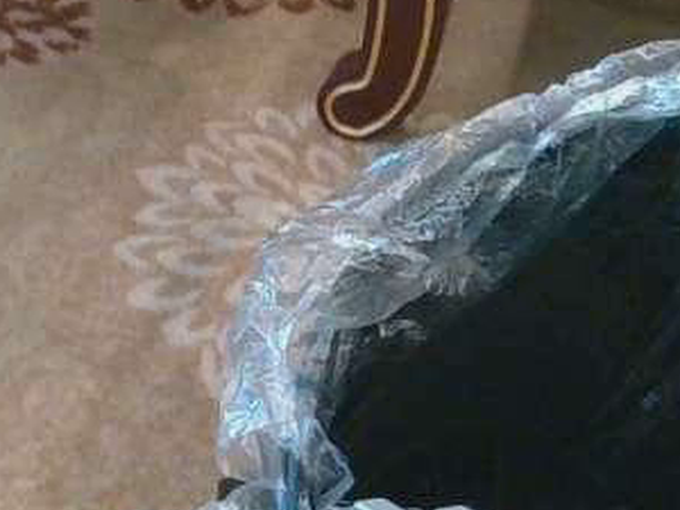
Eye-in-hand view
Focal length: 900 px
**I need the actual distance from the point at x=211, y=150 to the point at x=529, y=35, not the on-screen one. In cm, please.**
roughly 47.0 cm

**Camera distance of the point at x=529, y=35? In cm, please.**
roughly 111.2 cm

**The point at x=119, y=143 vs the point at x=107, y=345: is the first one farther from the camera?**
yes

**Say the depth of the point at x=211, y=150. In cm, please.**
roughly 83.4 cm

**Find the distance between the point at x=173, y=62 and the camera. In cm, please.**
roughly 92.7 cm

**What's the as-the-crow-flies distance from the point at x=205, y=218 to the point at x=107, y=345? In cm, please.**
roughly 16.5 cm

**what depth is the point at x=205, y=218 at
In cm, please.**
roughly 76.3 cm

